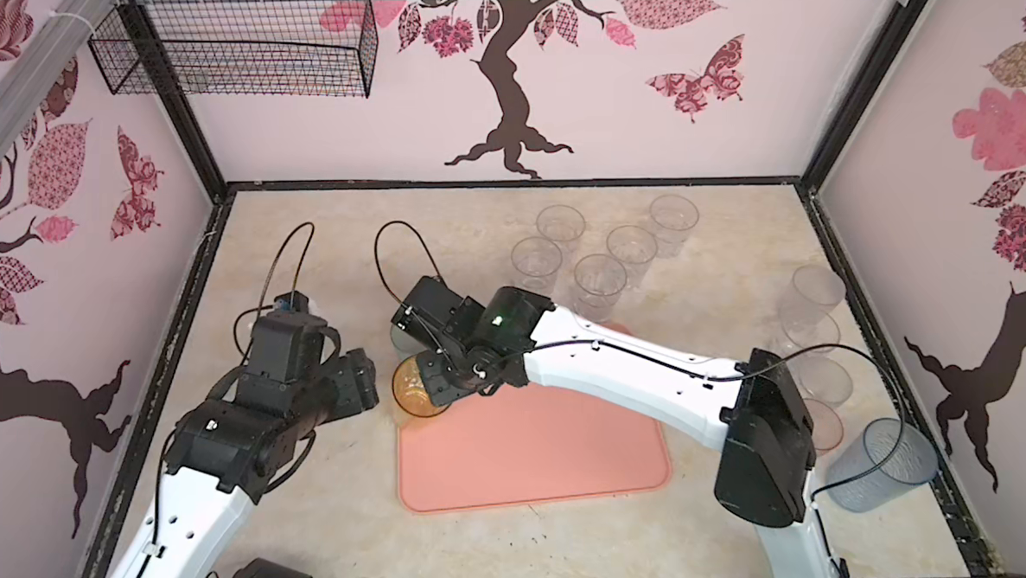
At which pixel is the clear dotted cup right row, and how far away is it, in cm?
(820, 285), 100.7 cm
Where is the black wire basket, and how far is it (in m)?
(174, 27), 0.958 m
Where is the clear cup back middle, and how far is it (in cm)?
(634, 247), 109.1 cm
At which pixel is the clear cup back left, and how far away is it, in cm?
(558, 225), 112.9 cm
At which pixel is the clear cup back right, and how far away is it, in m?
(672, 215), 1.127 m
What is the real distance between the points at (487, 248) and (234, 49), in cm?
63.8
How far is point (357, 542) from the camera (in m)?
0.830
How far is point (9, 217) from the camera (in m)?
0.738
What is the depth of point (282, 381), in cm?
55.4
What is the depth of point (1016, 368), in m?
0.809
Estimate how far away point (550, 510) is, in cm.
85.0
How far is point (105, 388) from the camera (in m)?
0.926
